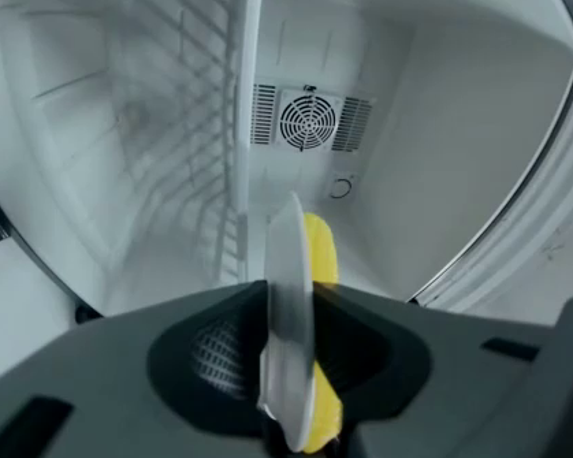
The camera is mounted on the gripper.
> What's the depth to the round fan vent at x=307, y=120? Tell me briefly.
Approximately 0.250 meters.
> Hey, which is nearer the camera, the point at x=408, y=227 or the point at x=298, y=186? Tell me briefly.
The point at x=408, y=227 is the nearer one.
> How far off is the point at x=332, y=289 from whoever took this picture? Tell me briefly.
That's 0.100 meters.
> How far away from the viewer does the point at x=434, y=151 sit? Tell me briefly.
Depth: 0.207 meters.
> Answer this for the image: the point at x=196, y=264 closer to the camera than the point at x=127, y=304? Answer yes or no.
no
